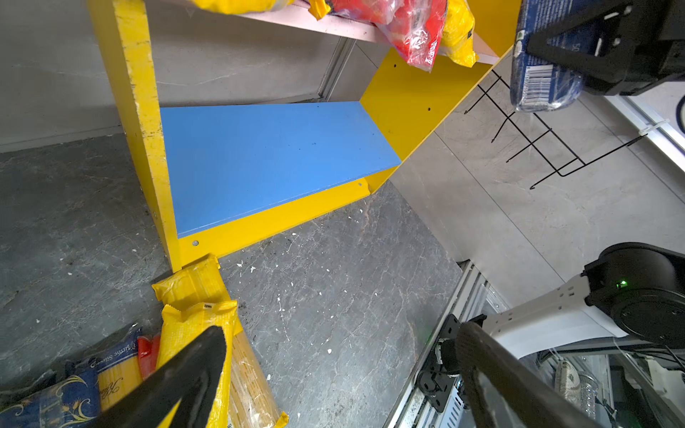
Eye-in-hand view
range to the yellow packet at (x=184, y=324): 307 mm.
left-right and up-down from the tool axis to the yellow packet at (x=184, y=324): Left: 200 mm, down: 180 mm.
